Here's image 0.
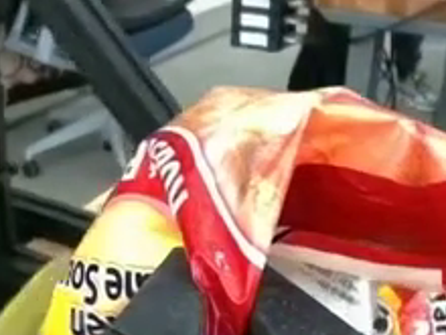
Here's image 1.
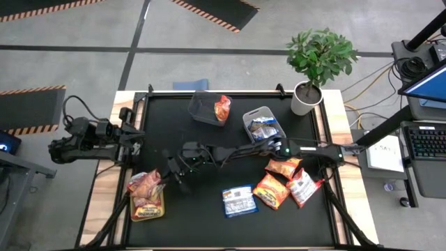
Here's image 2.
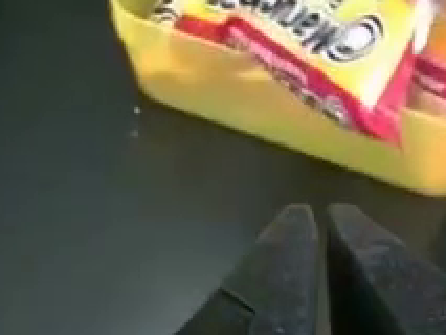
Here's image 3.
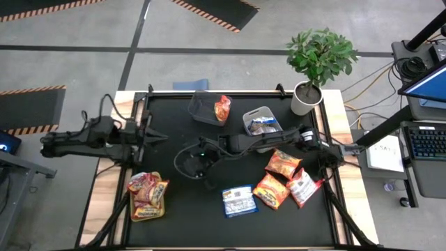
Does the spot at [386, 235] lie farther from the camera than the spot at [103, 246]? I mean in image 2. no
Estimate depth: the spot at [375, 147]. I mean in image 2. ~0.29 m
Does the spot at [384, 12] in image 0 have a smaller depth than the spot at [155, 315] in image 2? no
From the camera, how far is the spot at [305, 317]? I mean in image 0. ~0.08 m
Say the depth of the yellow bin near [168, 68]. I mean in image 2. ~0.30 m
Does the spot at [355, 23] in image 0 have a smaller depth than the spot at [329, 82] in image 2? no
